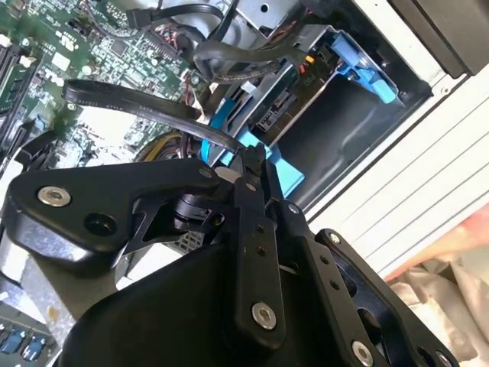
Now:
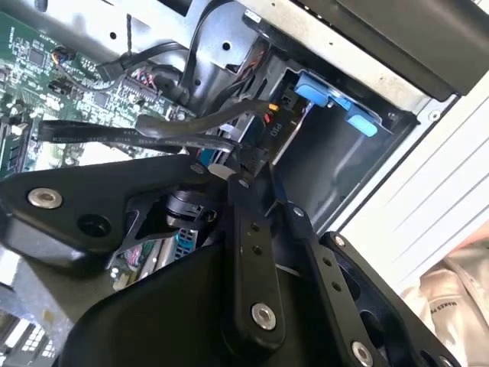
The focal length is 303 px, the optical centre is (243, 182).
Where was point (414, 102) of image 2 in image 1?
[432, 75]
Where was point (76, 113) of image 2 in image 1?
[90, 58]
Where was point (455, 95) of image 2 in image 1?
[466, 75]
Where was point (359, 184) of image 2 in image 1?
[368, 149]
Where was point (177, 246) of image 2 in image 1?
hidden
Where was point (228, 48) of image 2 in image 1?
[265, 10]
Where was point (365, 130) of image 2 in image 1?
[383, 96]
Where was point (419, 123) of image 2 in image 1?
[432, 95]
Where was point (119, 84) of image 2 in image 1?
[141, 36]
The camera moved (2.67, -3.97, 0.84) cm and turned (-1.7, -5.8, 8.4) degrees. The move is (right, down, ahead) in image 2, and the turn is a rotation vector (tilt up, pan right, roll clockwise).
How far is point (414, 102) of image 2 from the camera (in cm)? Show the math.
In image 1: (432, 75)
Lens distortion: small
Corrected for the turn = (432, 75) rotated by (1.7, 5.8, -8.4) degrees = (460, 26)
Parallax in y = 26 - 102 = -76 px
Pixels from centre = 26 - 182 = -156 px
Depth = (focal length × move down - pixels from centre × move ahead) / parallax = (303 × (-3.97) - (-156) × 0.84) / (-76) = (-1202.91 - (-131.04)) / (-76) = -1071.87 / (-76) = 14.1 cm
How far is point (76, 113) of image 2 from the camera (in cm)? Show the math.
In image 1: (90, 58)
Lens distortion: small
Corrected for the turn = (90, 58) rotated by (1.7, 5.8, -8.4) degrees = (109, 74)
Parallax in y = 74 - 113 = -39 px
Pixels from centre = 74 - 182 = -108 px
Depth = (focal length × move down - pixels from centre × move ahead) / parallax = (303 × (-3.97) - (-108) × 0.84) / (-39) = (-1202.91 - (-90.72)) / (-39) = -1112.19 / (-39) = 28.5 cm
